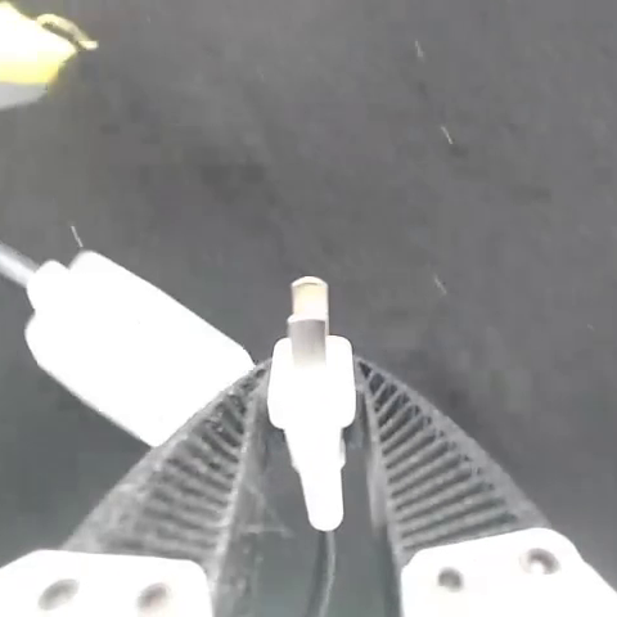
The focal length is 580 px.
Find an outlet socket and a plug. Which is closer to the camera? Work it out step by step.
Outlet socket: at (124, 348), depth ≈ 14.4 cm
Plug: at (312, 411), depth ≈ 11.6 cm
Comparison: 11.6 < 14.4
Closer to the camera: plug
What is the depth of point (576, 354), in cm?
18.2
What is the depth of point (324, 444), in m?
0.116
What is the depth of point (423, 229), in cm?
17.8
